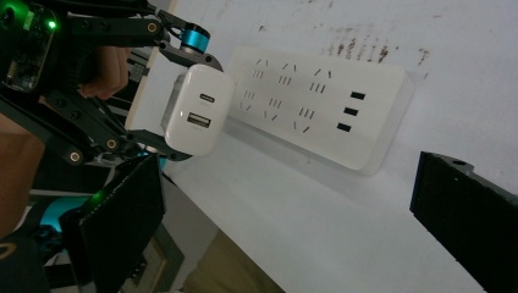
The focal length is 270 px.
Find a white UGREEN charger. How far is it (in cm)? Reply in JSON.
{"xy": [197, 110], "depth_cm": 13.9}
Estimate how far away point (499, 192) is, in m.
0.065
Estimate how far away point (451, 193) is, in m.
0.079
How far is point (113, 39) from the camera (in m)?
0.151
